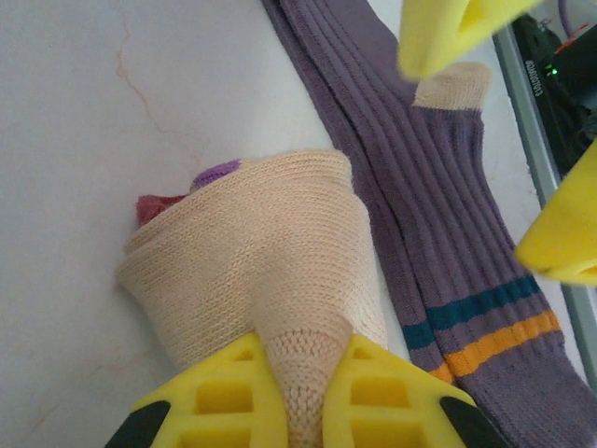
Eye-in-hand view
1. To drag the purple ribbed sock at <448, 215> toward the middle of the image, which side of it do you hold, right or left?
left
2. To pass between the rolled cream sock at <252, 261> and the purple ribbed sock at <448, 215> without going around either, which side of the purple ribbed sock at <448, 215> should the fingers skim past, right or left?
left
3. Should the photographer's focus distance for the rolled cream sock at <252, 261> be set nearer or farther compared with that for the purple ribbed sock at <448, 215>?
nearer
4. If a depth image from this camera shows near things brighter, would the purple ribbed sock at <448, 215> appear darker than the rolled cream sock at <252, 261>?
yes
